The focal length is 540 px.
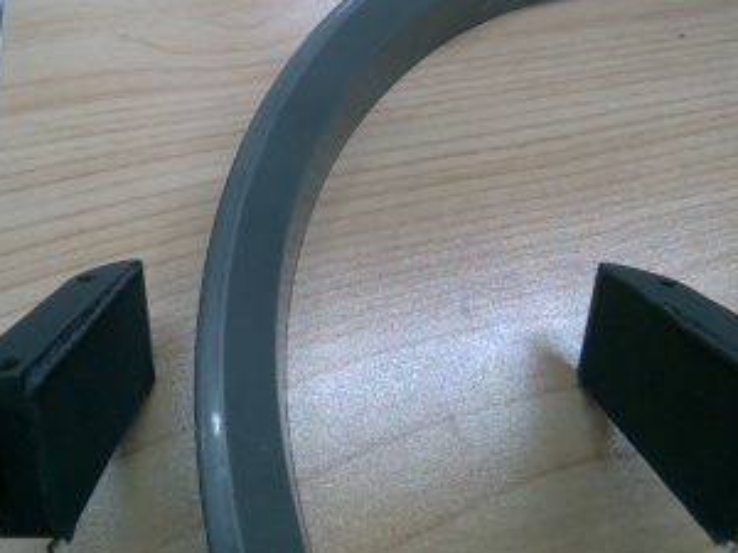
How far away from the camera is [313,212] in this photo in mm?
119

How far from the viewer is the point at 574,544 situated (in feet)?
0.311

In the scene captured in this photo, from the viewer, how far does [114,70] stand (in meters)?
0.134

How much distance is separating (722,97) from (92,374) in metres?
0.160

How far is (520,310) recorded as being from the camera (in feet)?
0.372

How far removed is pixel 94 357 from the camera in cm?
7.0

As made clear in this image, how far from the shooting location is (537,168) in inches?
5.12

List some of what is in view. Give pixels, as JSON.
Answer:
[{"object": "ring", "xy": [247, 283]}]

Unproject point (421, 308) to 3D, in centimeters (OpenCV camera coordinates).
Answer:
(1.1, 0.7, 11.2)

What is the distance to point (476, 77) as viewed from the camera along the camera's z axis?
0.465ft

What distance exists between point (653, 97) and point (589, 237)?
4.9 centimetres

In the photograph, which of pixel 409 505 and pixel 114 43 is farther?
pixel 114 43

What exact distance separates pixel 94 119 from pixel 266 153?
66 millimetres

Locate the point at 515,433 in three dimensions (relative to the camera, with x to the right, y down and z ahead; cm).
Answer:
(2.7, 2.9, 10.2)

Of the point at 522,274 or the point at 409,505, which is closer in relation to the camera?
the point at 409,505

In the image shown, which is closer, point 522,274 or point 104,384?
point 104,384

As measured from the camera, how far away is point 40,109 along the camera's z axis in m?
0.127

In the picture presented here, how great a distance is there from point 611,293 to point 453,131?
0.202ft
